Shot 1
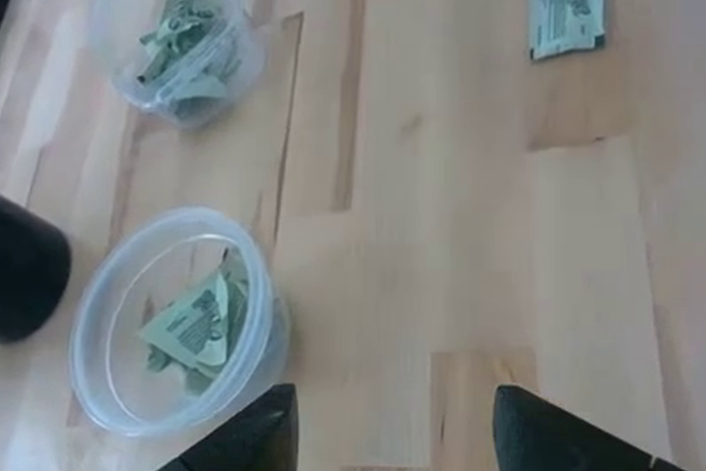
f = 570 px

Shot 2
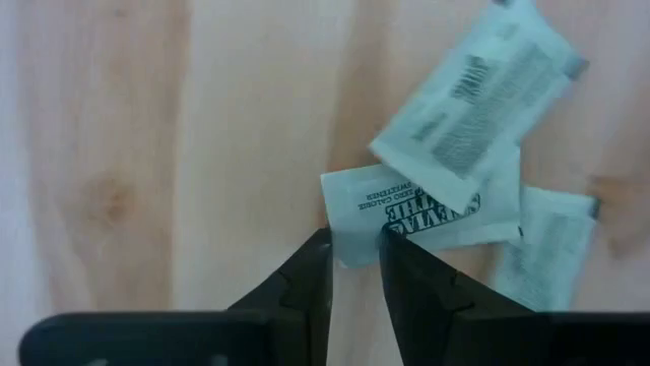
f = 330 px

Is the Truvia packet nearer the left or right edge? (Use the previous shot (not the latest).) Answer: right
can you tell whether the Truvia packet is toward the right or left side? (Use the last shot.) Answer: right
